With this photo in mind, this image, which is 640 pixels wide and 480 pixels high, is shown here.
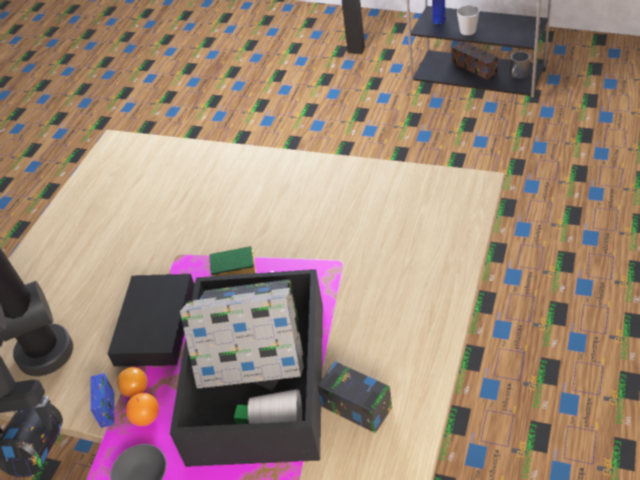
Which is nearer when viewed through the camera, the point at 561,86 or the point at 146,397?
the point at 146,397

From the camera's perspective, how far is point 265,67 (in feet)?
11.88

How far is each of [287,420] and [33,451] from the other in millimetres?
477

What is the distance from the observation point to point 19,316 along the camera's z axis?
165.0 cm

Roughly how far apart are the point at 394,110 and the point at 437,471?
5.242ft

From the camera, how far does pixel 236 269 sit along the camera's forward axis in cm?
185.9

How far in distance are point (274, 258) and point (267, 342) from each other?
1.305 feet

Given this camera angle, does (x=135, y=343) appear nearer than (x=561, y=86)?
Yes

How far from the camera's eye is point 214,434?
1474 millimetres

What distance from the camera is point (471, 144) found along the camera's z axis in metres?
3.08

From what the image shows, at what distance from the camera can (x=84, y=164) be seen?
2.27 meters

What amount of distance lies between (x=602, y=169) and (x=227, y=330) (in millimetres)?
1831

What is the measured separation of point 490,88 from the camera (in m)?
3.29

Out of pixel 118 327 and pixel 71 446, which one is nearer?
pixel 118 327

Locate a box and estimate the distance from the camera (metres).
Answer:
(355, 396), 1.534 metres

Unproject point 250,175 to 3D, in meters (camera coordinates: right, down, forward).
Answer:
(-0.183, -0.170, 2.145)

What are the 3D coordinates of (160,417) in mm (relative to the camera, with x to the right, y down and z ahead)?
(-322, 358, 1646)

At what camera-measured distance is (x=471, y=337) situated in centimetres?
245.1
